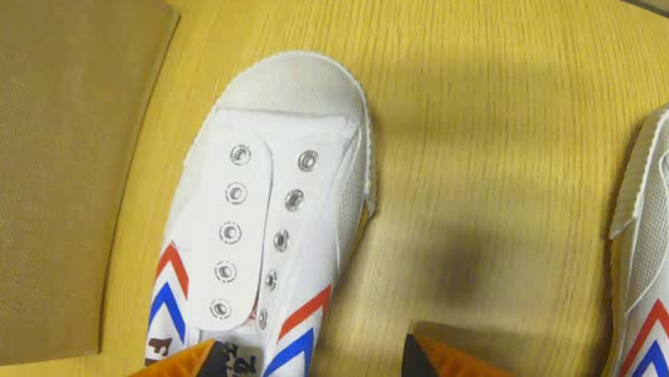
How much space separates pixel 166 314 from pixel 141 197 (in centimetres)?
10.1

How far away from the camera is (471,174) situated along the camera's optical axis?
0.624 ft

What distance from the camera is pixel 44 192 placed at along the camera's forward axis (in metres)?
0.17

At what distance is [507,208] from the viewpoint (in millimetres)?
183

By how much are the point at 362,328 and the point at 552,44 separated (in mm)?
206

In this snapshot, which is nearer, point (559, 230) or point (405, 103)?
point (559, 230)

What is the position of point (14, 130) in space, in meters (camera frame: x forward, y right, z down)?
(0.140, -0.145, -0.030)

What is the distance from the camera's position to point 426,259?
0.608 feet

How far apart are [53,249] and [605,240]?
28.4 centimetres

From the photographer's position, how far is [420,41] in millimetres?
213

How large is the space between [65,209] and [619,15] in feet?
1.18

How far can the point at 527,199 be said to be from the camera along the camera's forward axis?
0.595ft

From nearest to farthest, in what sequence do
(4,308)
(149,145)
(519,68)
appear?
1. (4,308)
2. (519,68)
3. (149,145)

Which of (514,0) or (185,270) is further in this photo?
(514,0)

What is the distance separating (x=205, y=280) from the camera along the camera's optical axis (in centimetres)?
15.8

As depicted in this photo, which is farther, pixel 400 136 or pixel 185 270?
pixel 400 136

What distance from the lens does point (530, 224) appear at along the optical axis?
178 millimetres

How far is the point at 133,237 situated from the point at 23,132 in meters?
0.10

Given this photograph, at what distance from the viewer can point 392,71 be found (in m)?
0.21

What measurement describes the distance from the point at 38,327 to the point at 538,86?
0.31 metres

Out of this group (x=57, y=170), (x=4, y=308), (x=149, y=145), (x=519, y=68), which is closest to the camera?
(x=4, y=308)

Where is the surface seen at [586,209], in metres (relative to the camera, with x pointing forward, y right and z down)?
(0.173, 0.126, 0.012)

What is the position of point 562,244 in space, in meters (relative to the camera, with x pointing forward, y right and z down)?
(0.172, 0.111, 0.031)
